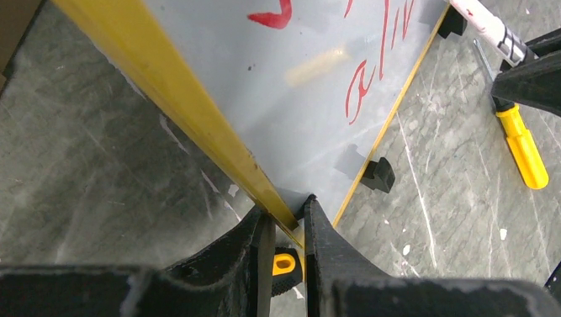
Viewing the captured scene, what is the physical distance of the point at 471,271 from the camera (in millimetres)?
293

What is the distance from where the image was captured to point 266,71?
79 mm

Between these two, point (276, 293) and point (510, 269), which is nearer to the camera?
point (276, 293)

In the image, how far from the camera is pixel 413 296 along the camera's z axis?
3.2 centimetres

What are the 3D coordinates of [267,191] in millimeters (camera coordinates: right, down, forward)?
(-3, 10, 106)

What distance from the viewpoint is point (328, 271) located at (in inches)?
2.94

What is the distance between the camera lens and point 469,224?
0.973 feet

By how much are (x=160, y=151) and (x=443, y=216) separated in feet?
0.727

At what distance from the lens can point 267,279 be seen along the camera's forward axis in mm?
111

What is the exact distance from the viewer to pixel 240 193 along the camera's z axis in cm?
23.6

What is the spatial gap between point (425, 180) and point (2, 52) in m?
0.284

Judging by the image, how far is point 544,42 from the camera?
0.160m

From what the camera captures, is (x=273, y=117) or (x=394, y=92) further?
(x=394, y=92)

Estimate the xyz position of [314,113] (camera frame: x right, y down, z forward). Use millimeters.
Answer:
(11, -14, 113)

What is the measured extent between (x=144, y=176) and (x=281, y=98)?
6.04 inches

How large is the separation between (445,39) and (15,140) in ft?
1.025

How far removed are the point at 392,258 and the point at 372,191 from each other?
0.054m

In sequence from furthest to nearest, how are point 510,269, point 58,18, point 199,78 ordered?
point 510,269
point 58,18
point 199,78

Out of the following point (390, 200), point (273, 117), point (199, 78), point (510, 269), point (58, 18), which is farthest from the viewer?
point (510, 269)

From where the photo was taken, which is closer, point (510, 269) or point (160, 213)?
point (160, 213)

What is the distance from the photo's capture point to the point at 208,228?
0.747 ft

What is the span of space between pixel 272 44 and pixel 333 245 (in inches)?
2.02

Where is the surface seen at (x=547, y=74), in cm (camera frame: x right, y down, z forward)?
(12.0, -3.8, 15.4)
